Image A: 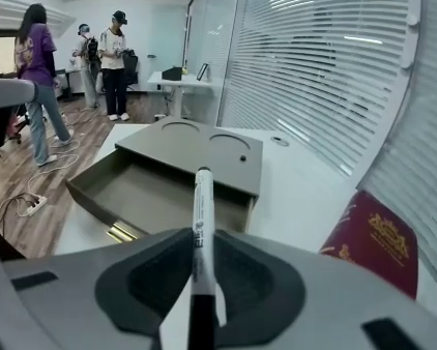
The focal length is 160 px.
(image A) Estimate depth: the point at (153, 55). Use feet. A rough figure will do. 9 ft
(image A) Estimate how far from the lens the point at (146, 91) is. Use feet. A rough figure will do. 11 ft
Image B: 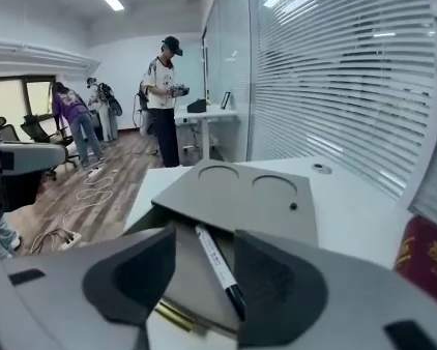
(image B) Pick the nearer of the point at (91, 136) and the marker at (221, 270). the marker at (221, 270)
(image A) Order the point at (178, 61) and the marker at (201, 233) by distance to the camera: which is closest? the marker at (201, 233)
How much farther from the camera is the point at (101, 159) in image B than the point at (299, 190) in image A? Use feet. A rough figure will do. 6 ft
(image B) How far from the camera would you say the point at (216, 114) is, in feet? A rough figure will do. 5 ft
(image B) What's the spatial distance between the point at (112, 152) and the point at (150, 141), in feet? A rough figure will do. 3 ft
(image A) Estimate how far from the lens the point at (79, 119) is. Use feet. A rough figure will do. 6 ft
